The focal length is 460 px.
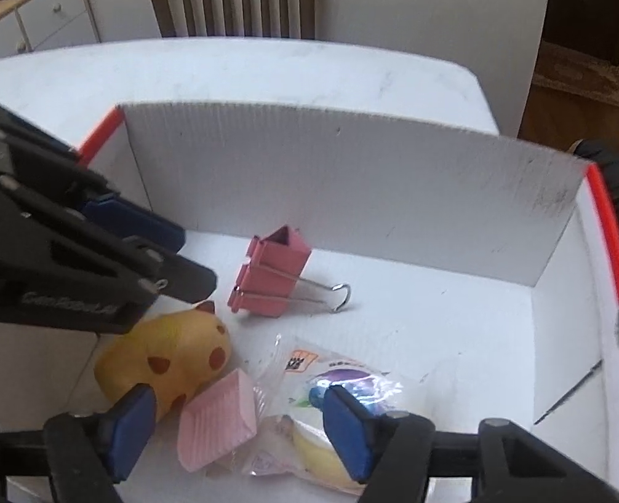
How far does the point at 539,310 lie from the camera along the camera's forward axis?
0.864ft

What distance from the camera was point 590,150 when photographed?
37.4 cm

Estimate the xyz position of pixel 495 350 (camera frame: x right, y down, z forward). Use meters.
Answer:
(0.115, 0.057, 0.259)

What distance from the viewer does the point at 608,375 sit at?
0.154m

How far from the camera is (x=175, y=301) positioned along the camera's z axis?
0.282 m

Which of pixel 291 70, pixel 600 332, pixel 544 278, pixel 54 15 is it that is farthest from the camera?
pixel 54 15

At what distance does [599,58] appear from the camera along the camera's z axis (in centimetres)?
229.6

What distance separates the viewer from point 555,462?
0.070m

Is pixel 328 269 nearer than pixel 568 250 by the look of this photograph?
No

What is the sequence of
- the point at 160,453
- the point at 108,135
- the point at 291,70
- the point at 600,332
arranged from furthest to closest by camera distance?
the point at 291,70 > the point at 108,135 > the point at 160,453 > the point at 600,332

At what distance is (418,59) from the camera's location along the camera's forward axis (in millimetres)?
512

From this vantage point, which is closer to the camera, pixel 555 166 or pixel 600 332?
pixel 600 332

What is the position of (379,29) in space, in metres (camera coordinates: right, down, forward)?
(0.202, -0.586, 1.107)

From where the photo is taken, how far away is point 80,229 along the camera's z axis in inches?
4.86

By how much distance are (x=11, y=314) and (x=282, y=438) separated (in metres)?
0.140

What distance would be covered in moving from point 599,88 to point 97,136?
2660mm

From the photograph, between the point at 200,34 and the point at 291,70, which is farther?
the point at 200,34

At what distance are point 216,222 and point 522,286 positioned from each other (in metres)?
0.215

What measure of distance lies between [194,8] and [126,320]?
1233 mm

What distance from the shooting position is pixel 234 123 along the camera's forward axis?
25.0 cm

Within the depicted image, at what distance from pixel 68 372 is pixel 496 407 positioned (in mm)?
247

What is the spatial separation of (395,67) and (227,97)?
19.6 cm

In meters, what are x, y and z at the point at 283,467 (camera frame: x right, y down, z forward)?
(-0.010, 0.102, 0.200)
